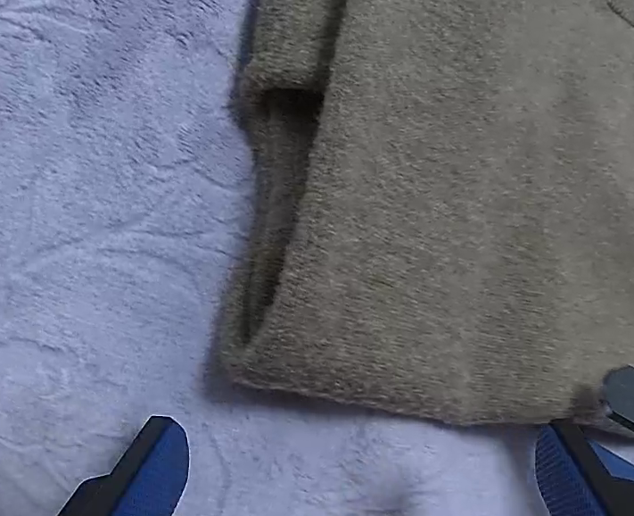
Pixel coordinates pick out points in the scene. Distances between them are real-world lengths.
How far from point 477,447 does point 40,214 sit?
143 millimetres

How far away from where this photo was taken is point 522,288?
0.565ft

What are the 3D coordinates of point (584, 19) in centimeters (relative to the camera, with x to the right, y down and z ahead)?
(12.1, -11.2, 21.5)

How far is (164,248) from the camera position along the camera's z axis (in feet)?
0.418

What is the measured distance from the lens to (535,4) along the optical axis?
0.640 feet

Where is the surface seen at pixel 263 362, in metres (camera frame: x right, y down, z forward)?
(-0.012, 0.023, 0.123)

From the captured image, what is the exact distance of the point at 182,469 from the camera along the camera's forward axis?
4.36 inches

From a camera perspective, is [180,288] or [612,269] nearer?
[180,288]

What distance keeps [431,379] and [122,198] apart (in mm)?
94

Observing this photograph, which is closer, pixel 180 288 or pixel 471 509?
pixel 180 288

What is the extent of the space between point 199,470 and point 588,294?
0.154 metres

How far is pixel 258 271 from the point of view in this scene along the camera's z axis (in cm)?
13.4

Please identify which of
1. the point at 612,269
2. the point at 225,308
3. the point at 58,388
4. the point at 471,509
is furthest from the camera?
the point at 612,269

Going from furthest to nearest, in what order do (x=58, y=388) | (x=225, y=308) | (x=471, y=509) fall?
(x=471, y=509)
(x=225, y=308)
(x=58, y=388)

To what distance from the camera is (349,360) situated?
13.4 cm

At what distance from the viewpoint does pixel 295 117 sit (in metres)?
0.144

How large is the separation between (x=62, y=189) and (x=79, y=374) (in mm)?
42

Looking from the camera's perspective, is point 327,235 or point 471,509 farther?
point 471,509

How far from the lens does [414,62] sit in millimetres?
157

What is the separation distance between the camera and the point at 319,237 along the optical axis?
134 mm

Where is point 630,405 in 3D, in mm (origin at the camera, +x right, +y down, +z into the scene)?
(106, 50, 160)

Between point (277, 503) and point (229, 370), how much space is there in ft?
0.131

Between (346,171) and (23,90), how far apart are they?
0.278 ft
